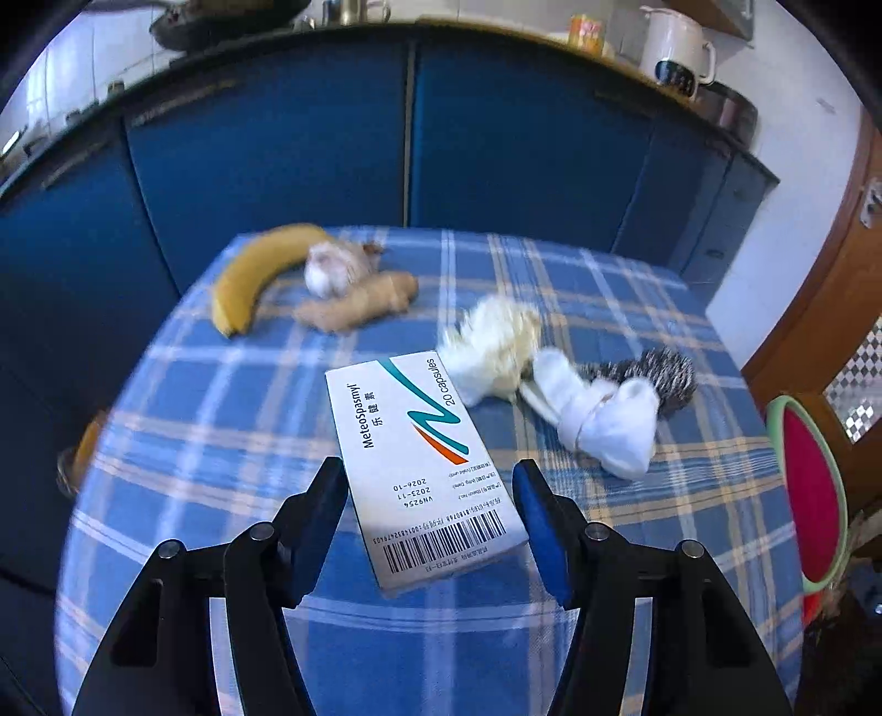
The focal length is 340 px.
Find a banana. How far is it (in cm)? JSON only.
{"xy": [259, 270], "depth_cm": 25.0}
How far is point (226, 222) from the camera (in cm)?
37.3
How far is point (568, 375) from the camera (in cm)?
18.0
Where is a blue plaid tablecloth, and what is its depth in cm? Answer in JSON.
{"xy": [221, 418], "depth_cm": 18.4}
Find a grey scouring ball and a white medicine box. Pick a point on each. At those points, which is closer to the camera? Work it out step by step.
Grey scouring ball: pixel (663, 378), depth ≈ 18.2 cm
White medicine box: pixel (421, 462), depth ≈ 11.1 cm
Comparison: 11.1 < 18.2
Closer: white medicine box
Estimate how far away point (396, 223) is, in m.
0.476
